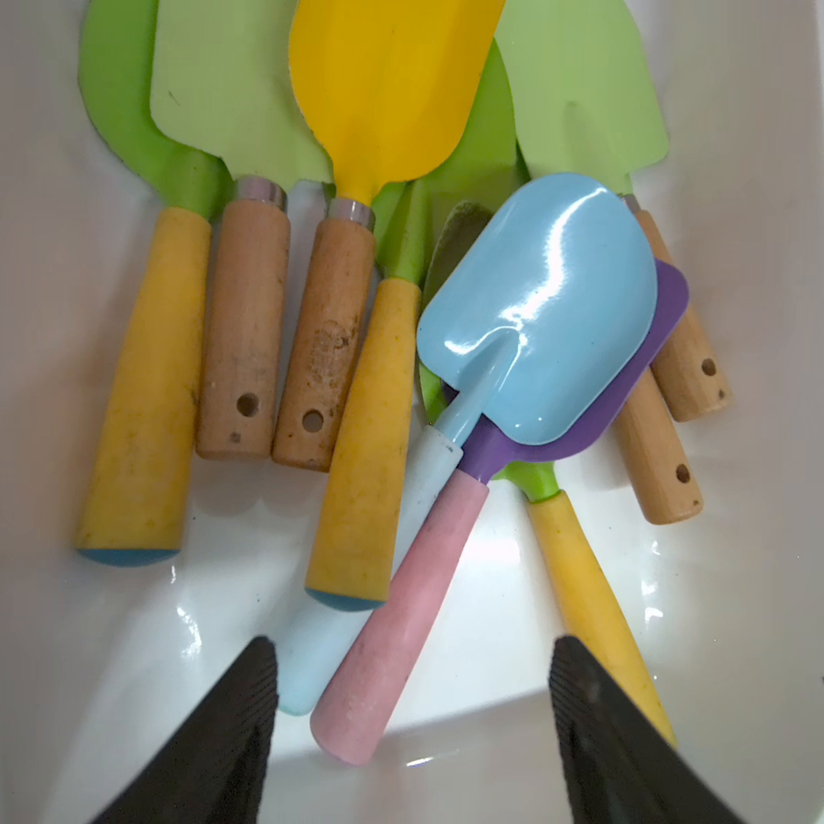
What is the two-direction offset between the gripper axis and the white storage box located at x=785, y=358?

5.2 inches to the right / 1.1 inches up

The white storage box located at x=785, y=358 — depth?

Approx. 6.4 inches

how far left right up down to get on the blue-bladed shovel located at x=535, y=306

1.7 inches to the right / 1.8 inches up

Does the direction the gripper faces take it within 1.3 inches of the pink handle located at x=397, y=620?

No

Along the gripper's pointing direction, would the blue-bladed shovel located at x=535, y=306 lie beyond a 6 inches advance?

No

